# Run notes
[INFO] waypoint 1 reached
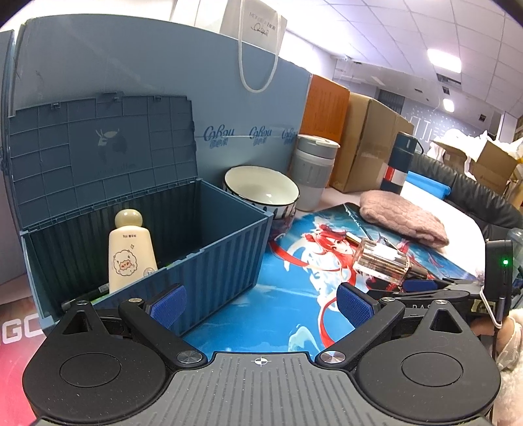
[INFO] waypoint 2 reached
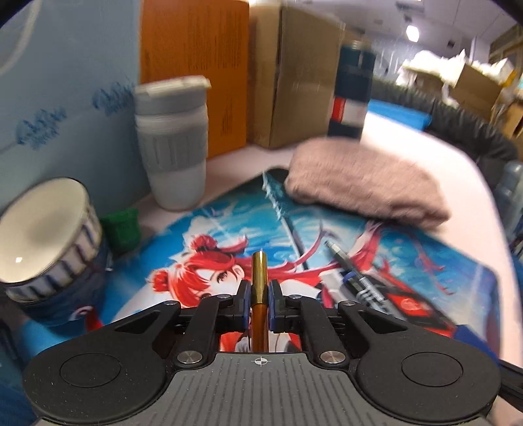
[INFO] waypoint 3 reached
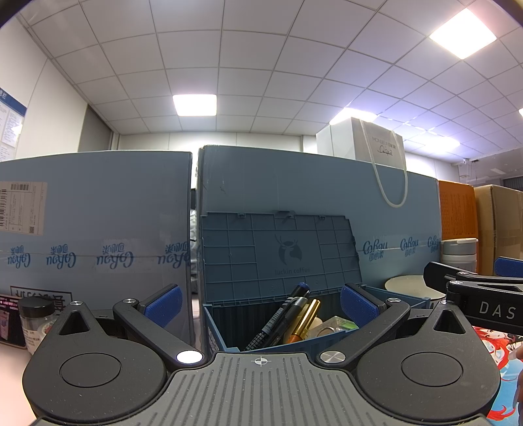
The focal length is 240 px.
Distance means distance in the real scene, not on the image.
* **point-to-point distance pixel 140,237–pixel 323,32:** 2289 millimetres.
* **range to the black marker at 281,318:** 144 millimetres.
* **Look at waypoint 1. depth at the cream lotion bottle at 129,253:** 183 millimetres.
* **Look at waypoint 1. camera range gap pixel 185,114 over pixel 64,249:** 80 millimetres.
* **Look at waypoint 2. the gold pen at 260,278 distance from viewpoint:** 132 millimetres.
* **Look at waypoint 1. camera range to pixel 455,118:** 4127 millimetres.
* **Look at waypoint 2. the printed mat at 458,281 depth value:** 214 millimetres.
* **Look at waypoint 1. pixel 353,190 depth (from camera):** 673 millimetres.
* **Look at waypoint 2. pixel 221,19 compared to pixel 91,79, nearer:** Pixel 91,79.
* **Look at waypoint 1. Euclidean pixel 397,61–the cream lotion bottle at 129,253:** 5518 millimetres.
